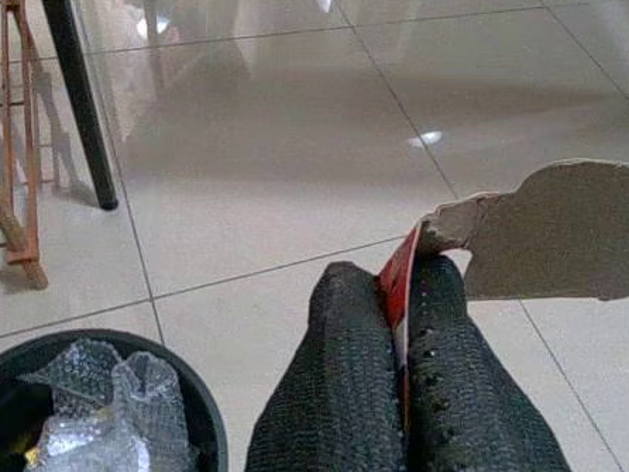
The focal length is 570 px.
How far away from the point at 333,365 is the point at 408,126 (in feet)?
3.51

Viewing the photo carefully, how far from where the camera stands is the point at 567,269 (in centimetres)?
10.8

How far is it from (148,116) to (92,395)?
0.61 metres

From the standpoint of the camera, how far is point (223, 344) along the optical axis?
80.9 centimetres

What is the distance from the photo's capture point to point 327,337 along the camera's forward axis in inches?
2.65

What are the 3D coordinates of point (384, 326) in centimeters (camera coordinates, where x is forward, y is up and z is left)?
(7.3, -1.2, -0.9)

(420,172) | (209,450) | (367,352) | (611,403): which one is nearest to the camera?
(367,352)

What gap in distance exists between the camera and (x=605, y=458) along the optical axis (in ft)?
2.58

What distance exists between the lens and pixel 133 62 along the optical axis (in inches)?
42.88

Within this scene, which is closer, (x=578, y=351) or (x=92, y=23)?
(x=578, y=351)

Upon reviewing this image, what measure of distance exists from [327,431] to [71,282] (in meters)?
0.85

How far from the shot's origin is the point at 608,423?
815 millimetres

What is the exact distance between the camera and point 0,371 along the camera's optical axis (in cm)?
51.2

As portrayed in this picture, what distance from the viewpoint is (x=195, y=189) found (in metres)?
0.95

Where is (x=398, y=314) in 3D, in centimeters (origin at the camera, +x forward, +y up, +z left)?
(7.4, -1.0, -1.1)

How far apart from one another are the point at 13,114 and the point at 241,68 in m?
0.41

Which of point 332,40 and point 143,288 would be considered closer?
point 143,288

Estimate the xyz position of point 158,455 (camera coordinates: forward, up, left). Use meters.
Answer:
(0.533, -0.206, 0.145)

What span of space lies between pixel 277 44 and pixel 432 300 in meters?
1.17

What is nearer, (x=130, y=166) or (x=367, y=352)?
(x=367, y=352)

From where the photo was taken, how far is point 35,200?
35.27 inches

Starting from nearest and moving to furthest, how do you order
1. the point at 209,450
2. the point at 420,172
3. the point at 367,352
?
the point at 367,352 → the point at 209,450 → the point at 420,172
